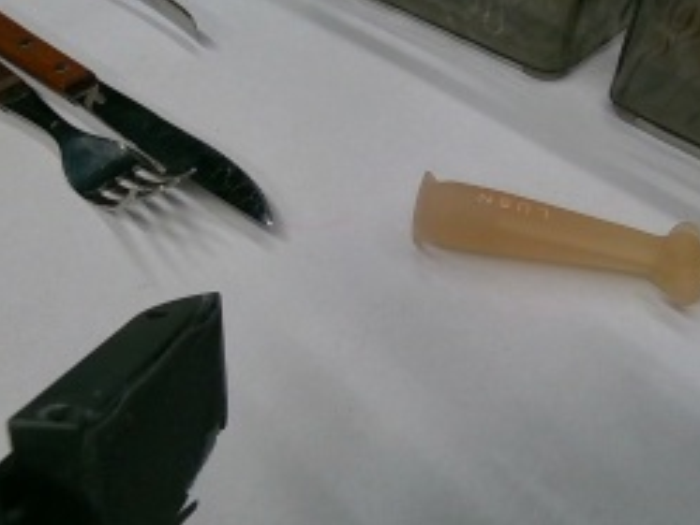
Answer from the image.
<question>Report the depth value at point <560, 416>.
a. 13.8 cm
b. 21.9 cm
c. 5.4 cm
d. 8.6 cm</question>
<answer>a. 13.8 cm</answer>
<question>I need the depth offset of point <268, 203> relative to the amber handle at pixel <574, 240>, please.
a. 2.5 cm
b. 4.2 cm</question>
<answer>a. 2.5 cm</answer>
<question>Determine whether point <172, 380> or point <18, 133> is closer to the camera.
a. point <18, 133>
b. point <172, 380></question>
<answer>b. point <172, 380></answer>
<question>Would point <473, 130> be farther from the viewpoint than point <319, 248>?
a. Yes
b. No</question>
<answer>a. Yes</answer>
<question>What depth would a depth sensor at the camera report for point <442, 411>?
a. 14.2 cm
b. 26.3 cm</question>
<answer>a. 14.2 cm</answer>
